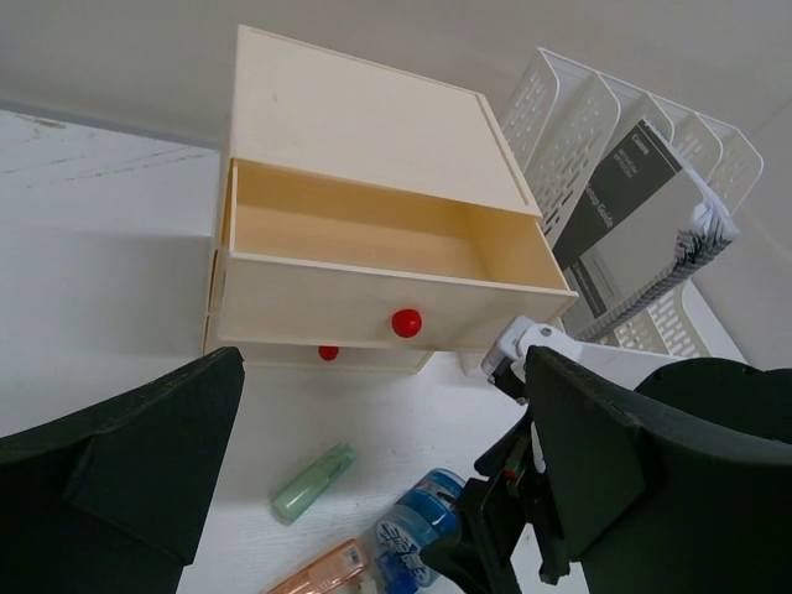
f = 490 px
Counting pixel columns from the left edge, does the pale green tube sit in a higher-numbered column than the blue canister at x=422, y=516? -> no
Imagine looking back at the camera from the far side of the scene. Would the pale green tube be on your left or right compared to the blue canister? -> right
